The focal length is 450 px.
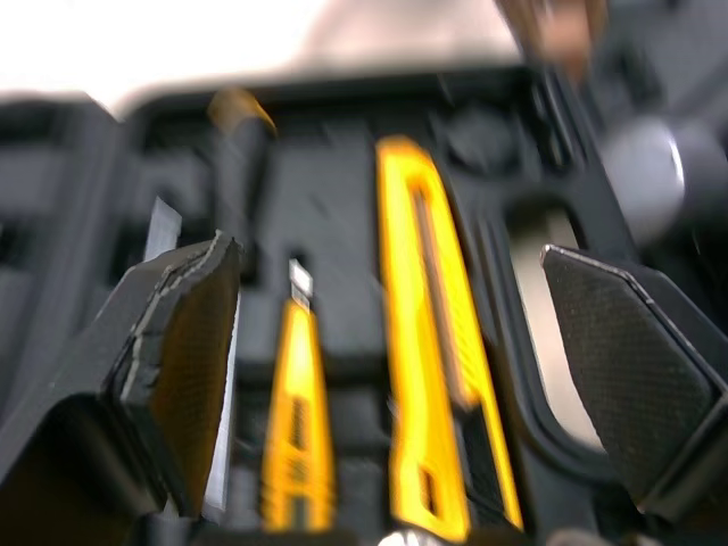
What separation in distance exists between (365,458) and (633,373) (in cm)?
8.5

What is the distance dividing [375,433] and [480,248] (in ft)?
0.24

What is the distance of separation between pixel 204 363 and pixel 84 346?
18 millimetres

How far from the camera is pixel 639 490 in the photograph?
0.07 m

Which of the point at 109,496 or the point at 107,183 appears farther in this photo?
the point at 107,183

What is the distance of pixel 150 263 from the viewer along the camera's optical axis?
0.08 meters

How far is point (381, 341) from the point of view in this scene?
0.470ft

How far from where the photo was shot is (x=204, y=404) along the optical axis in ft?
0.24

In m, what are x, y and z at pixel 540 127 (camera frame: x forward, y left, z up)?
(0.183, -0.073, 0.059)

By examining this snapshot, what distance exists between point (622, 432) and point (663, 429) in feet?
0.04

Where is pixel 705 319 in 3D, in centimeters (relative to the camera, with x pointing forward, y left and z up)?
(6.5, -5.0, -0.7)

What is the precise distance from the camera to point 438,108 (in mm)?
189

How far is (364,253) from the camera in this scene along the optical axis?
160 mm

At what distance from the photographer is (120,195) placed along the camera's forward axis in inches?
6.64

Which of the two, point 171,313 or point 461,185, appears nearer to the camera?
point 171,313

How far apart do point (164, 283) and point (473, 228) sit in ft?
0.39

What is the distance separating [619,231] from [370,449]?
0.381ft

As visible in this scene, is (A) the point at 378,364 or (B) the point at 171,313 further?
(A) the point at 378,364

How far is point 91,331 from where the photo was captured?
6.1 centimetres

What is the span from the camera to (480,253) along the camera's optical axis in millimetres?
157

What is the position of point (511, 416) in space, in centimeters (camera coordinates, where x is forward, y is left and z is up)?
(13.0, -4.3, -4.3)
